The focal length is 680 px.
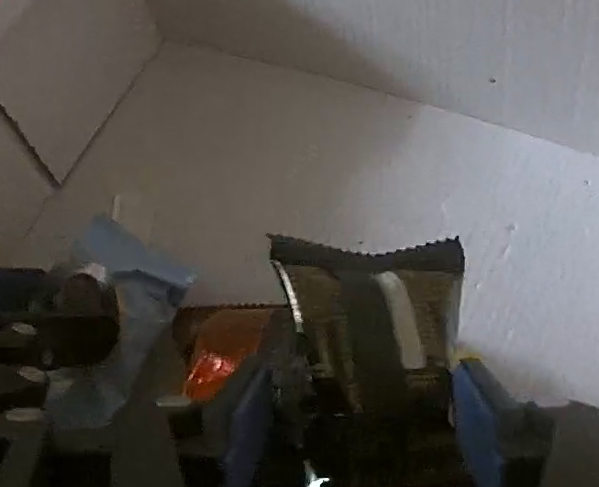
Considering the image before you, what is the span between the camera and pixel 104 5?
297 millimetres

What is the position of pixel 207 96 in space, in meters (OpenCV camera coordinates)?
(-0.044, -0.070, 0.320)

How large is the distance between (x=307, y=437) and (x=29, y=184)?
0.215m

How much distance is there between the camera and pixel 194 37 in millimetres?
331

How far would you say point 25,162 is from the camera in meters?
0.290

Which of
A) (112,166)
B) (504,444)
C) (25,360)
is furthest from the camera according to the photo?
(112,166)

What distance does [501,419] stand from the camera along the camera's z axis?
0.321 feet

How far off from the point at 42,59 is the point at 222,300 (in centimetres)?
13.1

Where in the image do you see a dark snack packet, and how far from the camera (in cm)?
(370,326), 14.0 cm

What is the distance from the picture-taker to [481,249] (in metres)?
0.252

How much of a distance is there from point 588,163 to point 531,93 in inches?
1.51

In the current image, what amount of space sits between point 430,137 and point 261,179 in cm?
7.4

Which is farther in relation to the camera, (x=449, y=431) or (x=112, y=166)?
(x=112, y=166)

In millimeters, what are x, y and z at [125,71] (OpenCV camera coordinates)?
(-88, -85, 328)

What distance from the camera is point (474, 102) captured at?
27.1 centimetres

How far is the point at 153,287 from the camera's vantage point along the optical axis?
0.797 ft

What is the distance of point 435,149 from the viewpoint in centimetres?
27.8

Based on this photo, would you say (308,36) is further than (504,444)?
Yes
